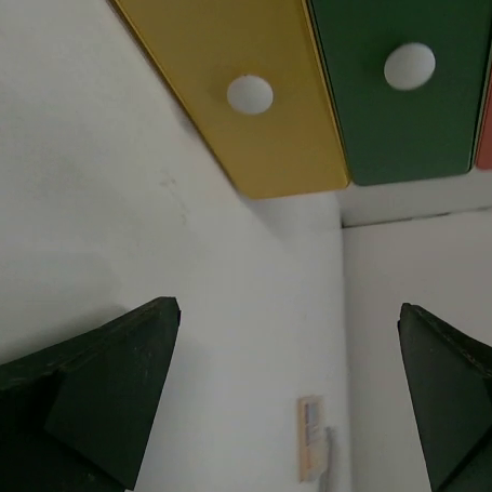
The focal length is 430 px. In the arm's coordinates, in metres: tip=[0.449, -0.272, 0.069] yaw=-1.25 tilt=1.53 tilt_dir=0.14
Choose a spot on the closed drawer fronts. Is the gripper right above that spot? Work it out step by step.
Closed drawer fronts: at (403, 97)
Where the gripper would land: (140, 322)
Offset right in the image ≈ 0.016 m
Offset up in the image ≈ 0.114 m
Image right, in the arm's axes = (cos(yaw), sin(yaw)) = (cos(-1.25), sin(-1.25)) = (0.315, -0.949)
Image up, in the arm's axes = (-sin(yaw), cos(yaw)) = (0.949, 0.315)
Move = offset right × image right + offset up × image up = 0.016 × (0.315, -0.949) + 0.114 × (0.949, 0.315) = (0.113, 0.021) m
Target = tip + move = (0.449, -0.272) + (0.113, 0.021) = (0.562, -0.251) m
Distance to move = √(0.113² + 0.021²) = 0.115 m
Lined up (within 0.02 m)? 0.115 ≥ 0.02, so no
